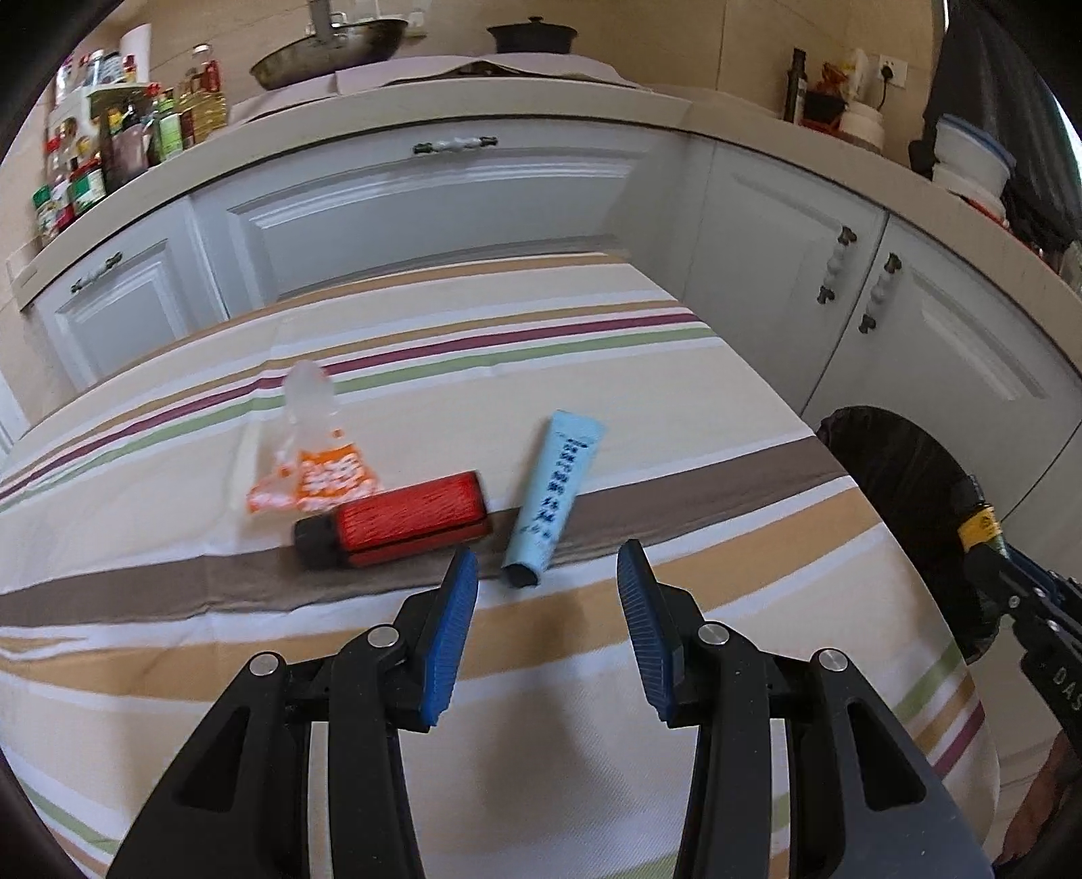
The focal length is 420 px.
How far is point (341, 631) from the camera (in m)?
0.120
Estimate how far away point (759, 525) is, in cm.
15.6
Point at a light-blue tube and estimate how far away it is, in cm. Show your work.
Location: (554, 494)
Endpoints: (523, 490), (571, 510)
Size in the image = √((571 − 523)² + (510 − 490)²) = 52 px
Physical size ≈ 1.9 cm
Depth = focal length × physical size / size in the image = 420 × 1.9 / 52 = 15.3 cm
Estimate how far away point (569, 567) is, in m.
0.143
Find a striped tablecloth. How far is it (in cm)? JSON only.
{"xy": [608, 710], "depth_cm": 10.9}
